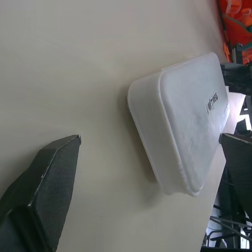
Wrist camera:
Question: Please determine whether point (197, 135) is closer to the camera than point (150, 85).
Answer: no

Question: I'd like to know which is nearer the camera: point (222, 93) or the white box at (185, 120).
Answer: The nearer one is the white box at (185, 120).

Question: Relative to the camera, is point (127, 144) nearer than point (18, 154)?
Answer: no

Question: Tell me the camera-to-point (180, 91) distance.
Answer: Somewhere near 12.2 cm.

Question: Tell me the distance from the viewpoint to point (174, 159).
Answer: Point (174, 159) sits about 11.6 cm away.

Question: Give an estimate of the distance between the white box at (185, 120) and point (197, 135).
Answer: I'd say 2.0 cm.

